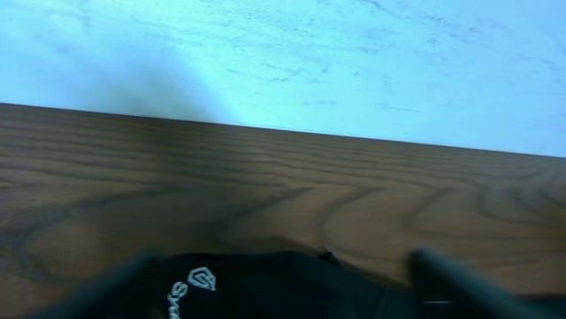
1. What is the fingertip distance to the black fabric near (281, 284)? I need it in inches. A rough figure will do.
~5 inches
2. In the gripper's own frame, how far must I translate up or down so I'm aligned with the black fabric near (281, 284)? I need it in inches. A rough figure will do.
down 4 inches
